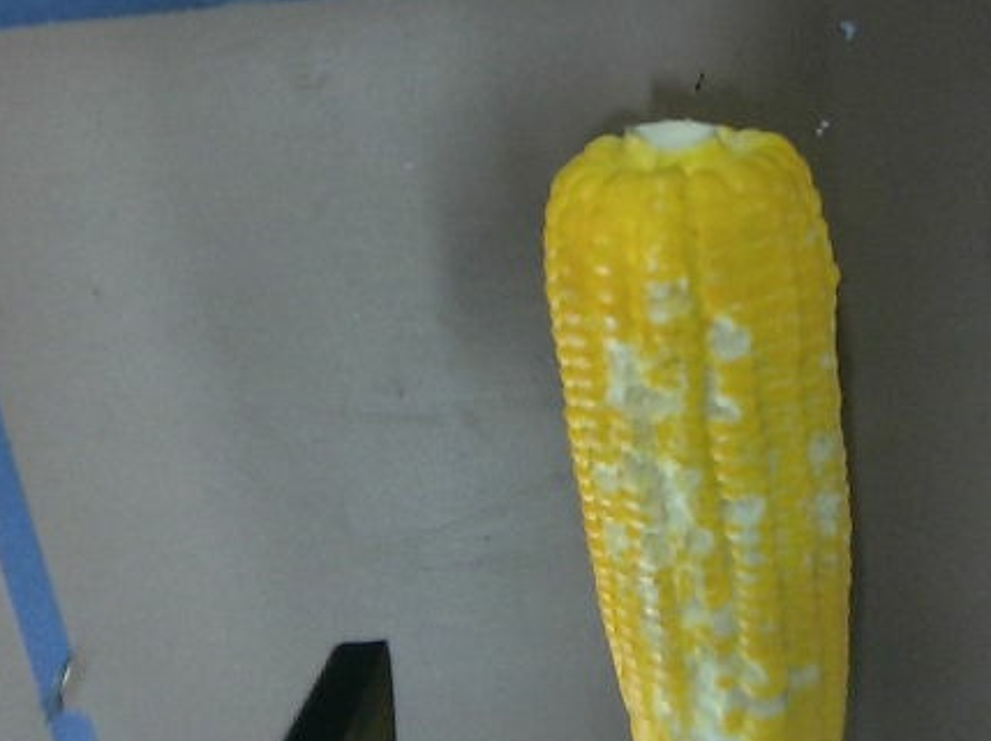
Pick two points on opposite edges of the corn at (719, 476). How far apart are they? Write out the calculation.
True size ≈ 4.8 cm
Opposite edges: (579, 483), (844, 471)
Size in the image = √((844 - 579)² + (483 - 471)²) = 265 px
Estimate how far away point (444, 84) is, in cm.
21.1
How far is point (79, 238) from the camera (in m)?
0.22
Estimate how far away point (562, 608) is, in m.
0.25
